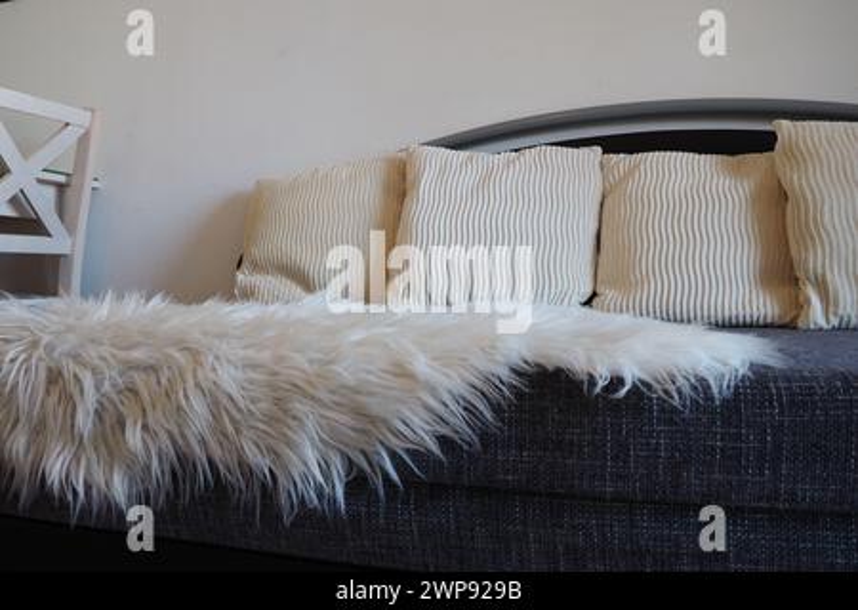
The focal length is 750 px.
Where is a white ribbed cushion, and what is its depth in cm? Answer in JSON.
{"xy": [510, 210], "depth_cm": 152.8}
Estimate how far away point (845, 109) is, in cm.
156.7
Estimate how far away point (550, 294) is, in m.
1.500
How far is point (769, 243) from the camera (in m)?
1.406
